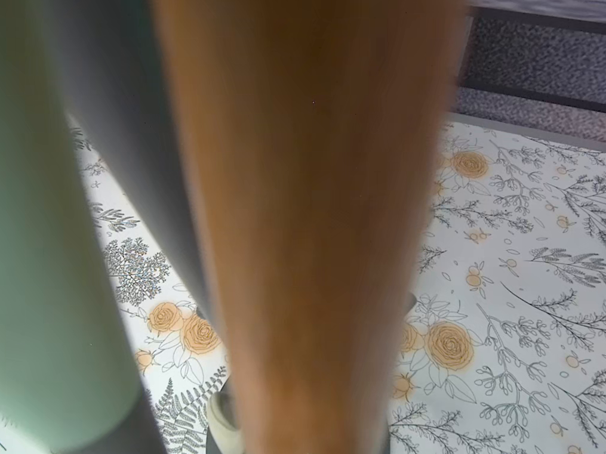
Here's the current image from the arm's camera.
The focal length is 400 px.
Question: Measure how far the surface at 491,291 and the surface at 217,450 are from each other.
Answer: roughly 27.1 cm

Question: In the actual world, the surface at 447,283 is how far from the surface at 466,217?
Answer: roughly 7.9 cm

Question: Camera-to-surface at 491,244 range?
Answer: It's 40.6 cm away.

Question: i need the depth for the surface at 466,217
Answer: That's 42.4 cm.

Question: Which one is closer up, the surface at 486,219 or the surface at 456,122?
Answer: It looks like the surface at 486,219 is nearer.

Question: Does the surface at 217,450 or the surface at 491,291 sit farther from the camera?
Answer: The farther one is the surface at 491,291.

Question: How much distance separates the camera from the surface at 447,283?
Answer: 38.5 cm or so.

Question: What's the length of the vector from the surface at 491,244 to the surface at 486,219?
Answer: Looks like 2.8 cm.

